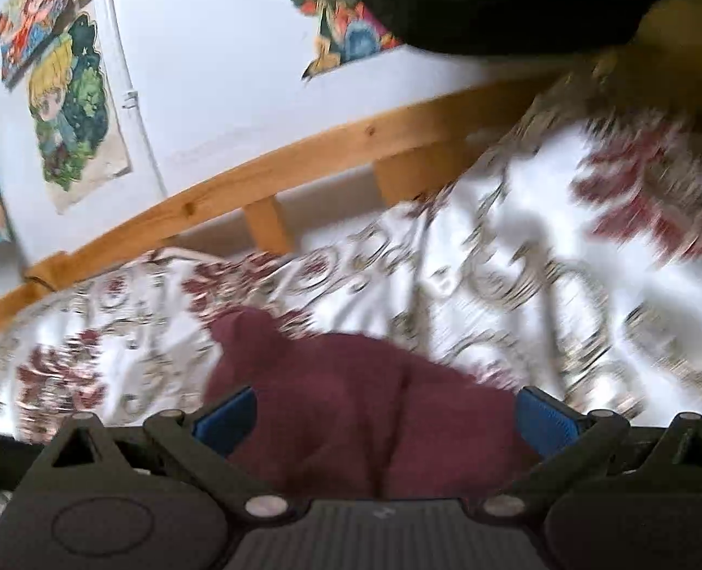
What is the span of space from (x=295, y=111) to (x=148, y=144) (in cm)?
26.7

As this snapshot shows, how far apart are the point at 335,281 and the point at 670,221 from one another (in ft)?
1.01

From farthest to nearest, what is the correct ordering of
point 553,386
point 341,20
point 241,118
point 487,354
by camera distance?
point 241,118
point 341,20
point 487,354
point 553,386

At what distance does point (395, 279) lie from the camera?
325mm

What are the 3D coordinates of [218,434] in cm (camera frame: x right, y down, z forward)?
(-3.6, 4.0, 10.0)

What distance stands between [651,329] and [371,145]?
0.38 meters

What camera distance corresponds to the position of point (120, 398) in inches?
15.95

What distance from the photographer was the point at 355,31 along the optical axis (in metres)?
0.47

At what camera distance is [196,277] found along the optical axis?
53.5 centimetres

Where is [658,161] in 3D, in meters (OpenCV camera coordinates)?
(0.206, -0.086, 0.205)

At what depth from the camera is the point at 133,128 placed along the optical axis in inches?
22.74

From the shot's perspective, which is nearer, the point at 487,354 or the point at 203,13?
the point at 487,354

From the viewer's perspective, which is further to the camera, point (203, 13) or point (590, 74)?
point (203, 13)

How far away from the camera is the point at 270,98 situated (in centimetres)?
52.6

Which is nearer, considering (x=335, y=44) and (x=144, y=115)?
(x=335, y=44)

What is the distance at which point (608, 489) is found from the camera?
51mm

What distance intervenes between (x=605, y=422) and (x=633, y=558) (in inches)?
1.73

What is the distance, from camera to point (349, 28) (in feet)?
1.54

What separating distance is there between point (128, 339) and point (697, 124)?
65.6 cm

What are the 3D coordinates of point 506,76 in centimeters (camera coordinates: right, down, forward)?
(18.2, -25.4, 41.3)

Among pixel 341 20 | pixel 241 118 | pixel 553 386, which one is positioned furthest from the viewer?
pixel 241 118

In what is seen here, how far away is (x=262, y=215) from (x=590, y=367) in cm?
44.5

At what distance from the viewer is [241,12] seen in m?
0.48
